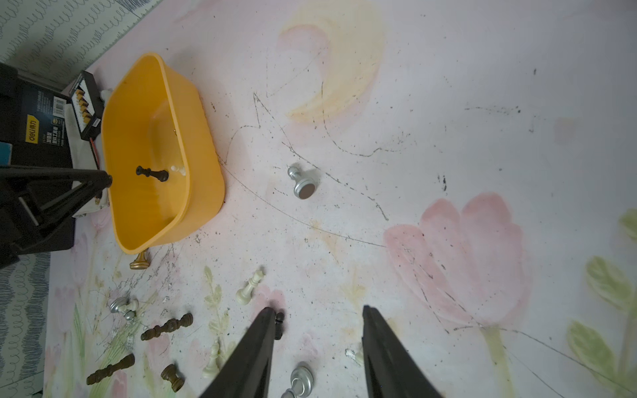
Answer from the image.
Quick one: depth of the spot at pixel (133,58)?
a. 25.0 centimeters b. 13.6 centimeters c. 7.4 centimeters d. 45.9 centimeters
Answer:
d
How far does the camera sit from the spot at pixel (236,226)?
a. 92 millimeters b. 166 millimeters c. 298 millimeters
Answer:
c
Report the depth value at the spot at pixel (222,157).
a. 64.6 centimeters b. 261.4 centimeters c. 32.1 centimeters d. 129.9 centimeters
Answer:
c
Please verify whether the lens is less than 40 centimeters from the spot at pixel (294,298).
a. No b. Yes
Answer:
b
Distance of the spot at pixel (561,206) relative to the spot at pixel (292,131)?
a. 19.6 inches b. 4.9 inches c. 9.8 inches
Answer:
c
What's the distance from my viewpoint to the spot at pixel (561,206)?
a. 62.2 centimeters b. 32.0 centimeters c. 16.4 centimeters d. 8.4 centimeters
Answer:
c
